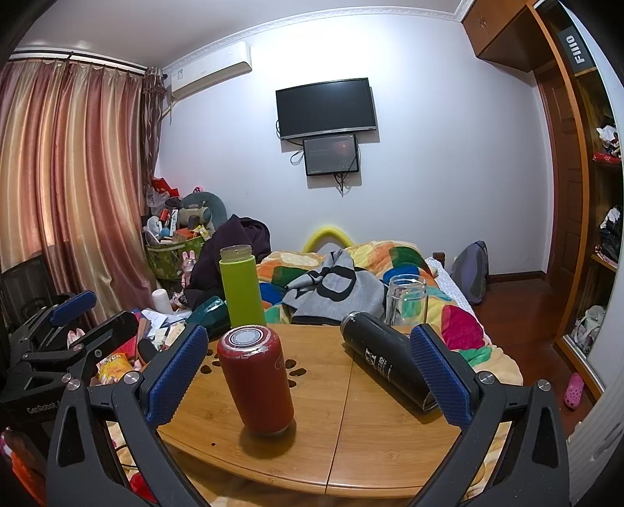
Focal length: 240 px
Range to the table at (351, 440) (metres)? 0.21 metres
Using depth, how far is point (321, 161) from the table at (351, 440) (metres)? 1.77 metres
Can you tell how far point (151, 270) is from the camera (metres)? 1.81 metres
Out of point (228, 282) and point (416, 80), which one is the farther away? Point (416, 80)
